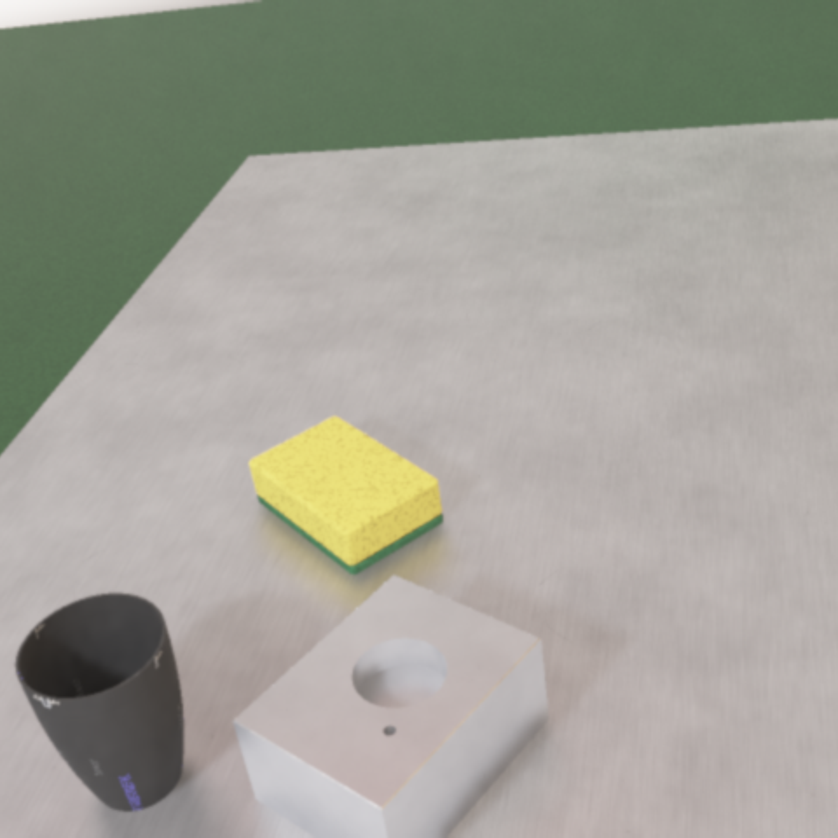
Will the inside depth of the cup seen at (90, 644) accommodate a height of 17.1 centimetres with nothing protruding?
Nope.

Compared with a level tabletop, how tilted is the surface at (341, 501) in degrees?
0 degrees.

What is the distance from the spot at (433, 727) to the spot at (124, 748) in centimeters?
12.9 centimetres.

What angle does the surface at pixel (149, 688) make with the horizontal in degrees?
88 degrees.

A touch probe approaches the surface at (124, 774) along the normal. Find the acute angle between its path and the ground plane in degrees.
10 degrees.

